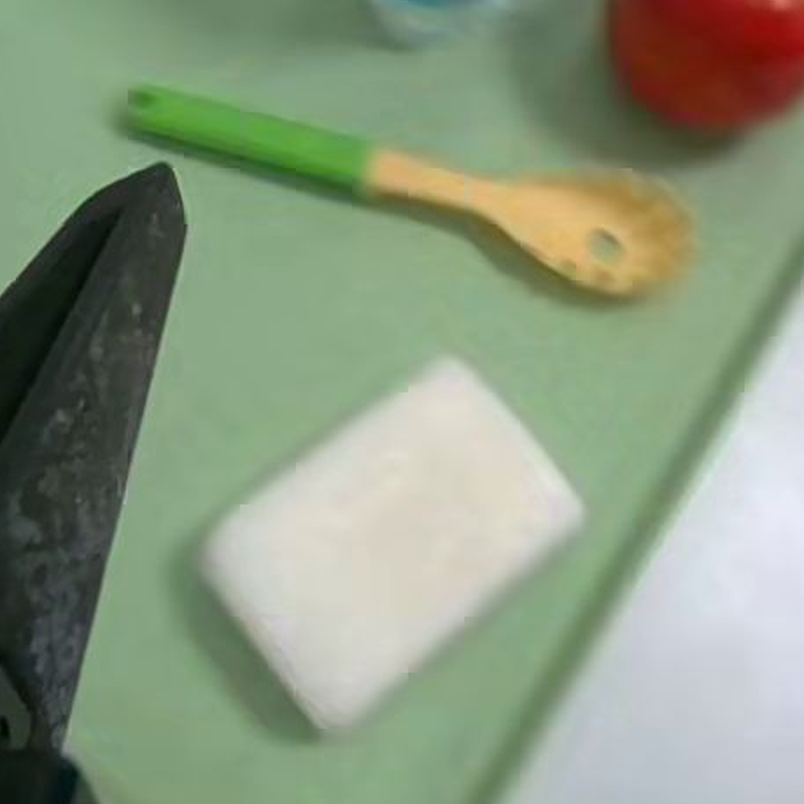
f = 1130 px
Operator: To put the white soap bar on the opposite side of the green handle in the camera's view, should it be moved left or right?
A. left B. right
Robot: A
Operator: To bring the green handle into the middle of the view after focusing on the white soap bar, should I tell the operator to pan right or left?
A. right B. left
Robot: B
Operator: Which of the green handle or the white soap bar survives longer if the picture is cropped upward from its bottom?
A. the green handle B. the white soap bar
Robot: A
